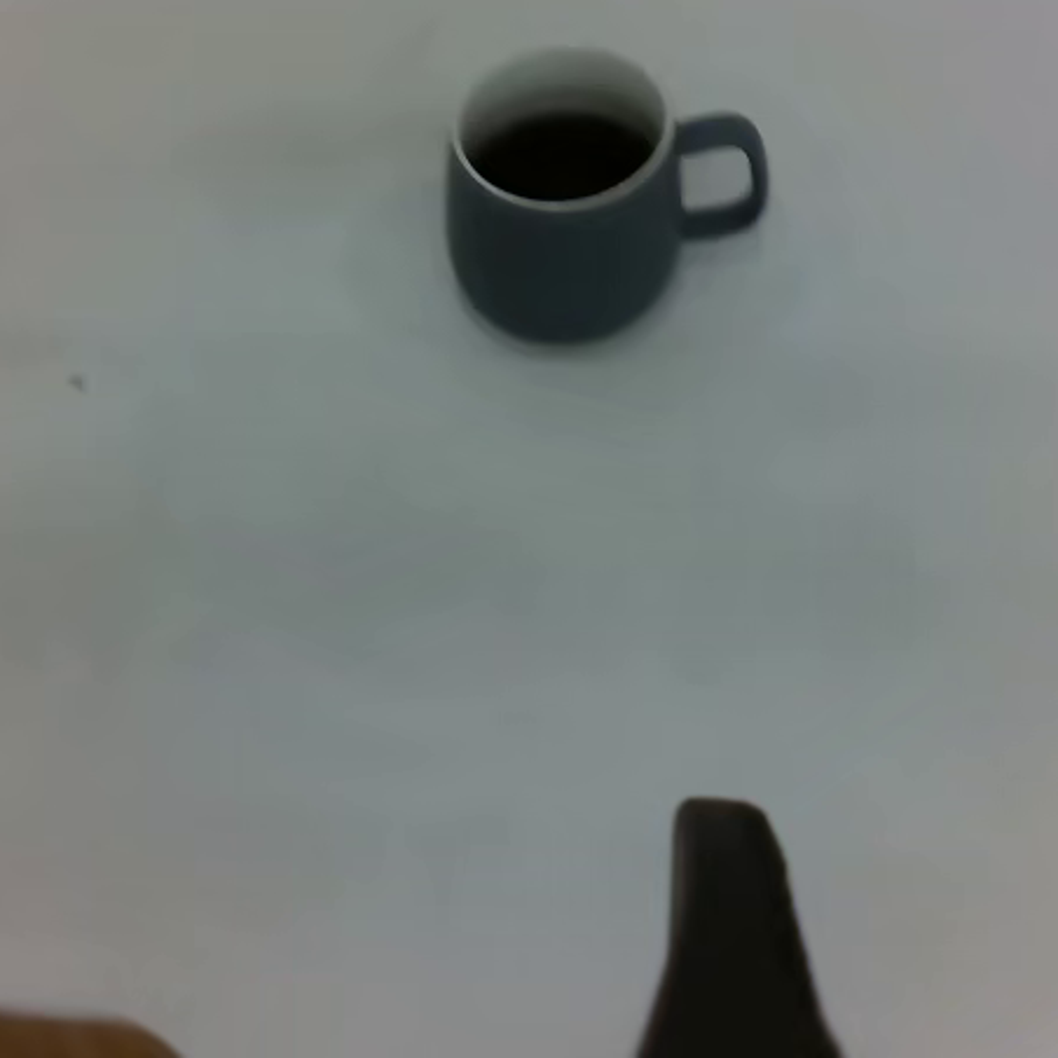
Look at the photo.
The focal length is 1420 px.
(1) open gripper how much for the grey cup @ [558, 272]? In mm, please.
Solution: 103 millimetres
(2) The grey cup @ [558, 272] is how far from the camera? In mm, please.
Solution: 543 millimetres
